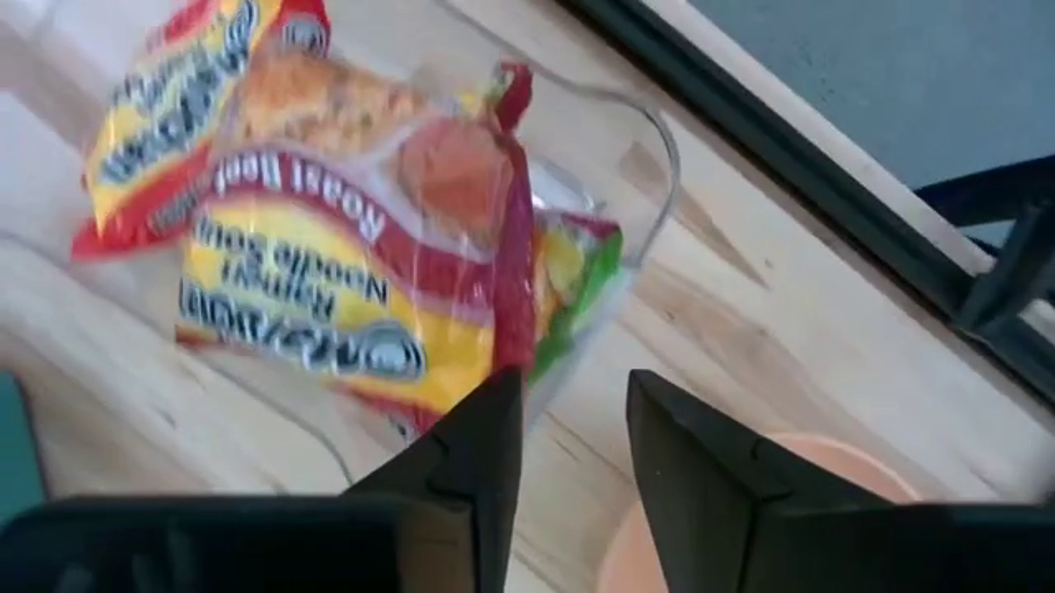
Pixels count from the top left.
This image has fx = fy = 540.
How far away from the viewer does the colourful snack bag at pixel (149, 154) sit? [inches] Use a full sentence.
The z-distance from the camera to the colourful snack bag at pixel (149, 154) is 8.0 in.
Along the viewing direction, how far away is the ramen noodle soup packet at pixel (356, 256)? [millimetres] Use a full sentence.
The camera is separated from the ramen noodle soup packet at pixel (356, 256) by 157 mm.
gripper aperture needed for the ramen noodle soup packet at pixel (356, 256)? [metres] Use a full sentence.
The ramen noodle soup packet at pixel (356, 256) is roughly 0.113 m across.
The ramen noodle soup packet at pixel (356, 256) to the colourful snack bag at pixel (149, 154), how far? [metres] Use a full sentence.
Between the ramen noodle soup packet at pixel (356, 256) and the colourful snack bag at pixel (149, 154), the distance is 0.115 m.
